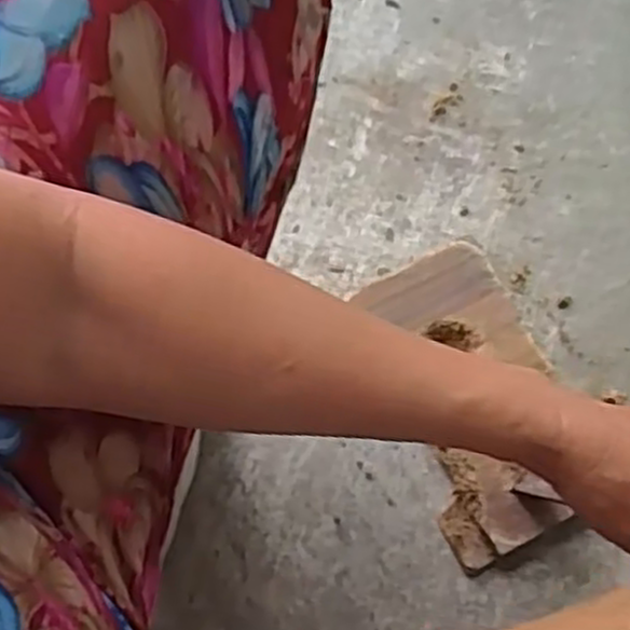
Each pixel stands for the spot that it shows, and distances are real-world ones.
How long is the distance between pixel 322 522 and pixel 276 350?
1.003ft

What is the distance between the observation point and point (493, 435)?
0.362m

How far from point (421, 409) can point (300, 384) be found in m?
0.053

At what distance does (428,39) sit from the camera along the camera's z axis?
713 millimetres

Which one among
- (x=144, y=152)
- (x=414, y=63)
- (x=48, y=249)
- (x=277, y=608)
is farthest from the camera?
(x=414, y=63)

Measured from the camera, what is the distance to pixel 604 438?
0.363 metres

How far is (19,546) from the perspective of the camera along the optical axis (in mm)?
320

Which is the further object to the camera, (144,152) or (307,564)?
(307,564)

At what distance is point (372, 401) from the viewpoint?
350mm

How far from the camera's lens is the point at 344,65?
713 mm

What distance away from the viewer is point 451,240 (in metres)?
0.650

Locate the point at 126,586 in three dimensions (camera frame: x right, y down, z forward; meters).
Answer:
(-0.086, 0.127, 0.400)

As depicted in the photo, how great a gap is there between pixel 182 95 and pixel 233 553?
372 mm

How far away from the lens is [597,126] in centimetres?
67.4

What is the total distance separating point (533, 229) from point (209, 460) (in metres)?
0.301

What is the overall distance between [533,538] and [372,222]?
270 mm

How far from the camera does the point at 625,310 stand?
625mm

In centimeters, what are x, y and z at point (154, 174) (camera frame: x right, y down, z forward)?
(-6.2, -5.4, 35.1)

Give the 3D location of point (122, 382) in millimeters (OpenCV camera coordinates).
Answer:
(-71, 26, 330)

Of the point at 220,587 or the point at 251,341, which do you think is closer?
the point at 251,341

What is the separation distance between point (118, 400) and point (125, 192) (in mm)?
81

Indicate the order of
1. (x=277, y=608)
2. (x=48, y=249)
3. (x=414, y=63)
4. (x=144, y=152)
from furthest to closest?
(x=414, y=63)
(x=277, y=608)
(x=144, y=152)
(x=48, y=249)

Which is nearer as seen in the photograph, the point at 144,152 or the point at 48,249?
the point at 48,249
